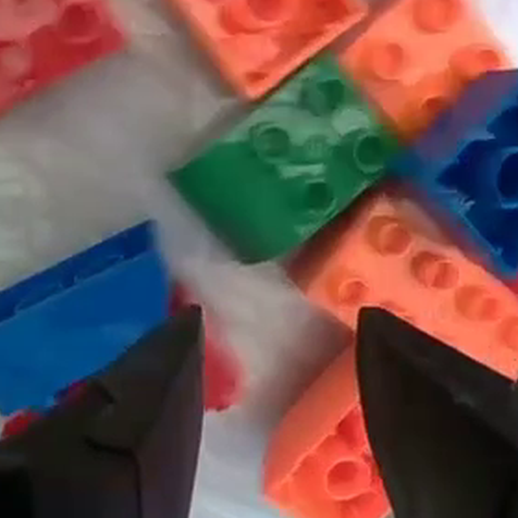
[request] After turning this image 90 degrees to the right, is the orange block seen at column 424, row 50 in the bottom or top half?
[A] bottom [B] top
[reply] A
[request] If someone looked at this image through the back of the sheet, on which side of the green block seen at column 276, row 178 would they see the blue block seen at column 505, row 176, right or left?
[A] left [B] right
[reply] A
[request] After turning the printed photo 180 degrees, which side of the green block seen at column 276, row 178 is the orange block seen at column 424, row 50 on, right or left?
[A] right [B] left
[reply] B
